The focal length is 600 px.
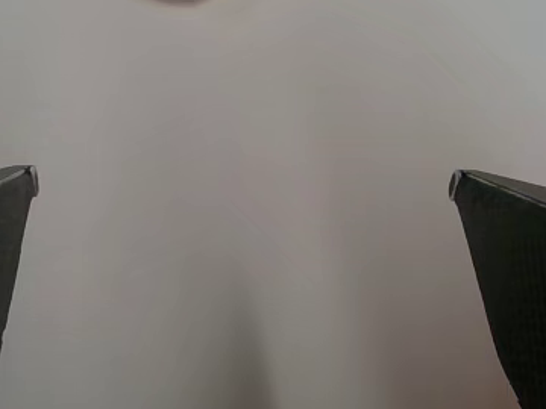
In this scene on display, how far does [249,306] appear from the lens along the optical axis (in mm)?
135

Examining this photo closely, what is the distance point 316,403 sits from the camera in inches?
5.05

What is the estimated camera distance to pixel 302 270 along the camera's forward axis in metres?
0.14

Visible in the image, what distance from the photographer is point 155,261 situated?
132 mm

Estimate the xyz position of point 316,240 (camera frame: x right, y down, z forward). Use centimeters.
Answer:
(1.0, 0.9, 15.1)

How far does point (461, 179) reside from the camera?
0.10m

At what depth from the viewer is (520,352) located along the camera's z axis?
83 mm

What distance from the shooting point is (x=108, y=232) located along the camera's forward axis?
131mm

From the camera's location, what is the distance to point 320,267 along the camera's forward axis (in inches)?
5.78

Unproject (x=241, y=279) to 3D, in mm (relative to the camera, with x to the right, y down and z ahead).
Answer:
(-7, 17, 138)

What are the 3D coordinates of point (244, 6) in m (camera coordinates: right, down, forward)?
(-0.009, -0.066, 0.195)

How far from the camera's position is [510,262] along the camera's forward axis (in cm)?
8.6
